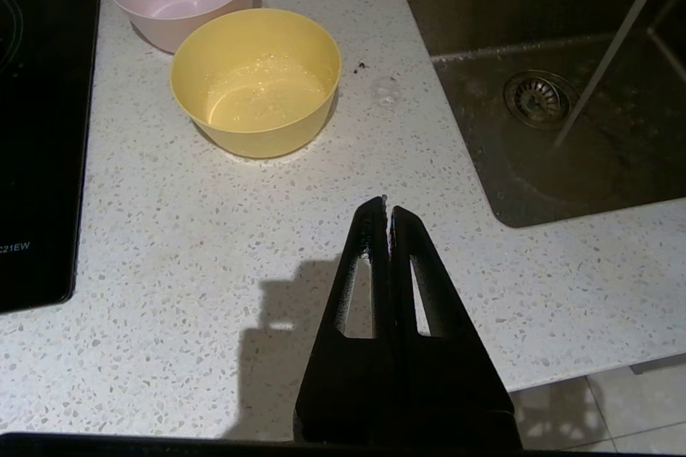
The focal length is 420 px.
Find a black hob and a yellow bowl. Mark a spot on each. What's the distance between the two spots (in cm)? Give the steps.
Black hob: pixel (8, 187), depth ≈ 29.5 cm
Yellow bowl: pixel (256, 79), depth ≈ 33.5 cm
Difference across the image ≈ 19.3 cm
Depth difference = 33.5 - 29.5 = 4.0 cm
Total distance = sqrt(difference across the image^2 + depth difference^2) = sqrt(19.3^2 + 4.0^2) = 19.7 cm
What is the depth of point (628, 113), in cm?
61.0
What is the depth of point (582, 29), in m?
0.653
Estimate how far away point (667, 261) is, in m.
0.280
